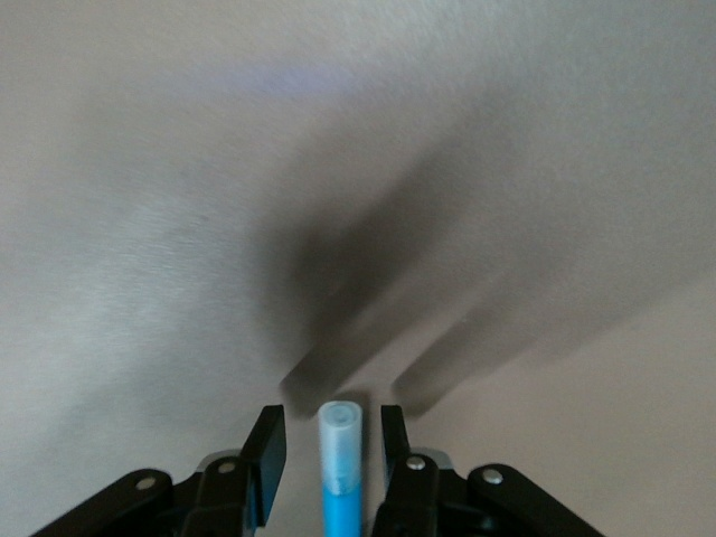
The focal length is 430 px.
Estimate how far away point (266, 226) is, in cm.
13.7
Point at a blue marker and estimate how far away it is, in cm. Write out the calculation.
Location: (341, 471)
Edges: (321, 468), (361, 468)
Size in pixels = 361 - 321 = 40 px
True size ~ 1.5 cm
Distance = focal length * true size / size in pixels = 430 * 1.5 / 40 = 16.1 cm
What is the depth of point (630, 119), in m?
0.121
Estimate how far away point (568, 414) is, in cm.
16.5
